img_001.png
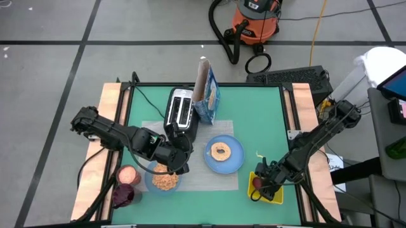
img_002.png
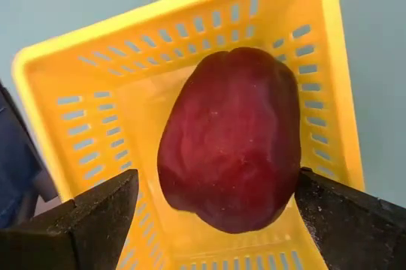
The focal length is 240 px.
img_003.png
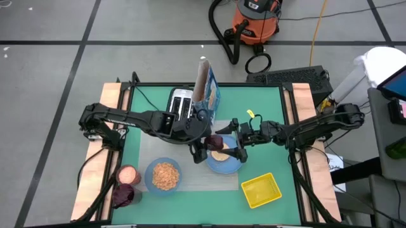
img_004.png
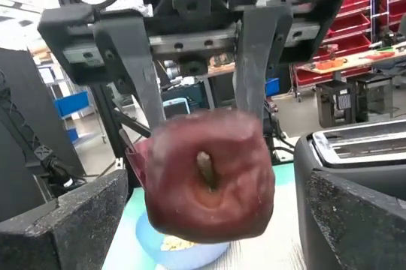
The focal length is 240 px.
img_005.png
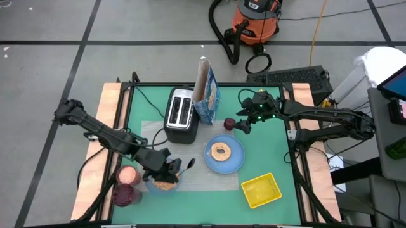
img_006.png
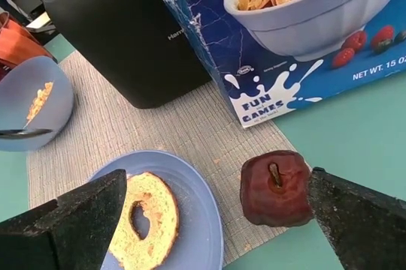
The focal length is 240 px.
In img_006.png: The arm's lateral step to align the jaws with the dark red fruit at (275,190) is 5 cm right.
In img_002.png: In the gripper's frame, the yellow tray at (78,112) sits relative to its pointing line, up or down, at 2 cm up.
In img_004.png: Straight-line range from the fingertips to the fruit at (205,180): 2 cm.
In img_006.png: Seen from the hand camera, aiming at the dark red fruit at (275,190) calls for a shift down.
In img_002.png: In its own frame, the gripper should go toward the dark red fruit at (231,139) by 0 cm right and 2 cm up.
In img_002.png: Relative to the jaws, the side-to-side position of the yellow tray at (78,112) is 7 cm left.
